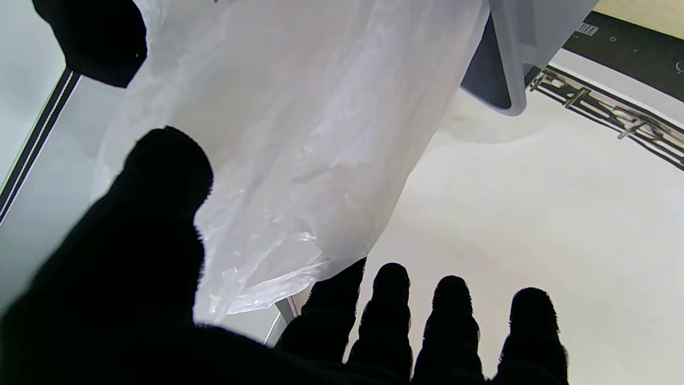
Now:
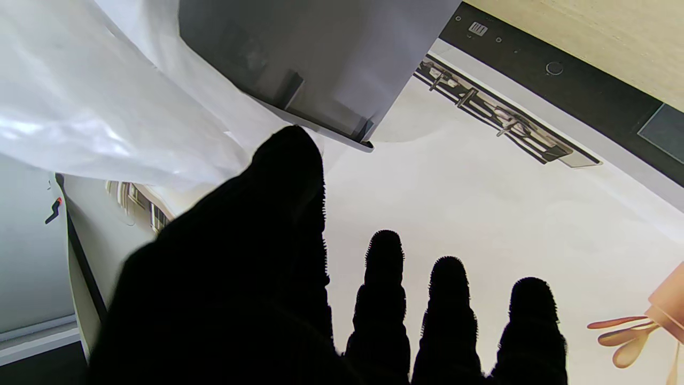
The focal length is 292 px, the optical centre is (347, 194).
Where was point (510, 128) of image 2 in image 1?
[634, 130]
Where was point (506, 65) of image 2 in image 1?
[625, 64]
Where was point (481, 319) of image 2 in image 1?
[610, 356]
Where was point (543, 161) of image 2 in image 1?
[681, 167]
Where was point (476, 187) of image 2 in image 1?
[596, 195]
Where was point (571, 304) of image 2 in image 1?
out of view
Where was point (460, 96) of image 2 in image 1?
[569, 96]
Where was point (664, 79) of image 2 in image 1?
out of view
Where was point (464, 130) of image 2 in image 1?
[576, 132]
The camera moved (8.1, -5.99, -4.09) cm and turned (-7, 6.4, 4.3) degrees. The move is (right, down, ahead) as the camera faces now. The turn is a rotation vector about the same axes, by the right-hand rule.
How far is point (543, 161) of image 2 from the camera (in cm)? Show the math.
In image 1: (681, 167)
Lens distortion: too large to triangulate
Depth ≈ 43.2 cm
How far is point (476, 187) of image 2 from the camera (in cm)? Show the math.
In image 1: (596, 195)
Lens distortion: small
Corrected for the turn = (596, 195) rotated by (7, -6.4, -4.3) degrees = (545, 144)
Disparity in x = 545 - 476 = 69 px
Pixels from centre = 545 - 347 = 198 px
Depth = (focal length · move right - pixels from centre · move ahead) / disparity = (292 · 8.1 - 198 · (-4.09)) / 69 = (2365.2 - (-809.82)) / 69 = 3175.02 / 69 = 46.0 cm
